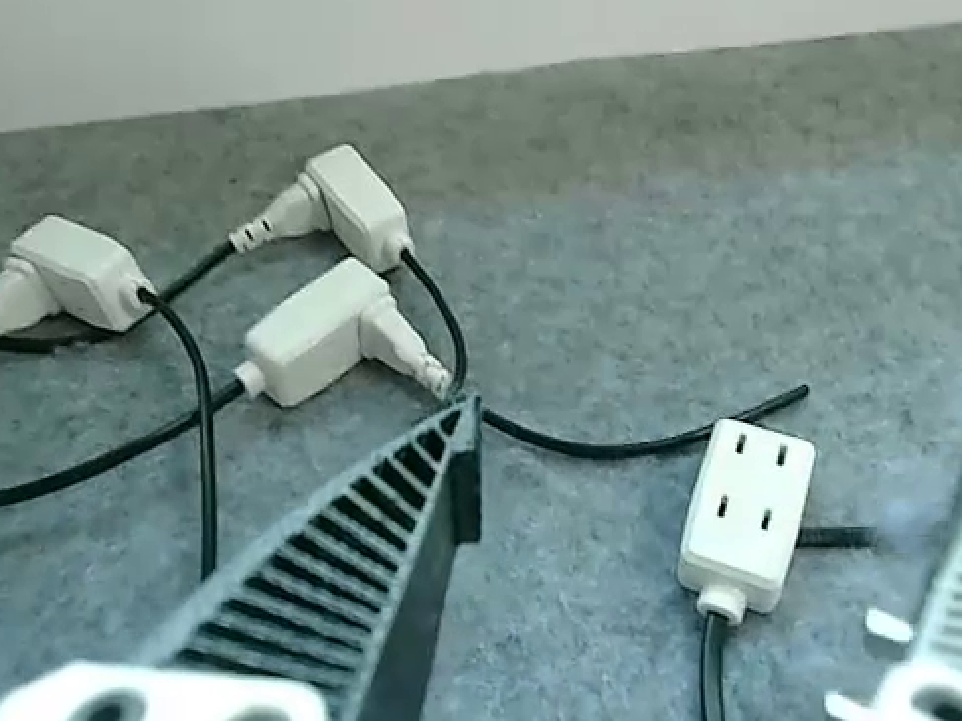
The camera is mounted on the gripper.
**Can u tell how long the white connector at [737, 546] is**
It's about 45 mm long.

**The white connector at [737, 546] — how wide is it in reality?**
About 24 mm, judging by the image.

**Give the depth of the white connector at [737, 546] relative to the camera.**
Estimated at 203 mm.

